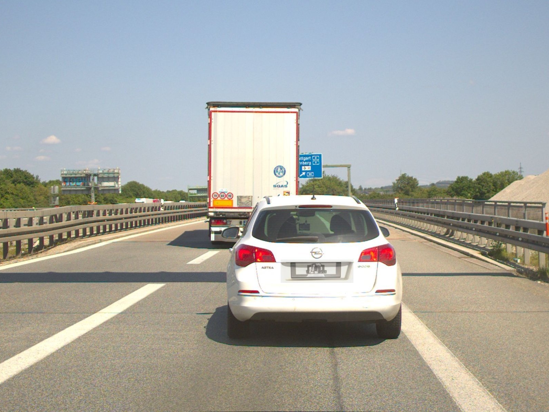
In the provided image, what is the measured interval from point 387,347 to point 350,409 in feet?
8.96

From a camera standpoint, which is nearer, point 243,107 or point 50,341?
point 50,341

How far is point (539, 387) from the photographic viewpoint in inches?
361

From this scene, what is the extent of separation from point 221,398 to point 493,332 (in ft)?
15.6

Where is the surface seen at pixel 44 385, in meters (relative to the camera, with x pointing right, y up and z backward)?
(-1.78, -1.38, -9.15)

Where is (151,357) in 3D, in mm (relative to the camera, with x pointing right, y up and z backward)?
(-1121, -1374, -10748)

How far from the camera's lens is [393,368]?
10122mm

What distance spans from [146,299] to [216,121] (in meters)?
15.6

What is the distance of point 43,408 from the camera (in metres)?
8.26

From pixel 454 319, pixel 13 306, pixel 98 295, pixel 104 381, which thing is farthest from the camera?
pixel 98 295

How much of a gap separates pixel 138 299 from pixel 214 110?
52.4ft

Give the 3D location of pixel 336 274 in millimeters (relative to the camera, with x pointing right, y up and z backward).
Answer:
(569, -627, -10758)

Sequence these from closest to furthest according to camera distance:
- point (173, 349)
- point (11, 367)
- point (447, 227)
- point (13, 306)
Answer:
point (11, 367), point (173, 349), point (13, 306), point (447, 227)

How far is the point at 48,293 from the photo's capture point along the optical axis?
17594mm

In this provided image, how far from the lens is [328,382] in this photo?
30.9 ft

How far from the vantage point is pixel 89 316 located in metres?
14.3

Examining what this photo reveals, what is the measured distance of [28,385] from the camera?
9252 mm

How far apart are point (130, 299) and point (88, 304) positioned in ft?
2.28

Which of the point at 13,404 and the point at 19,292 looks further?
the point at 19,292

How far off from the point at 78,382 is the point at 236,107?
2298cm

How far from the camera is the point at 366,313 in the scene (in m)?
10.6

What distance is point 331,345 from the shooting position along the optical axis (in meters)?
11.4
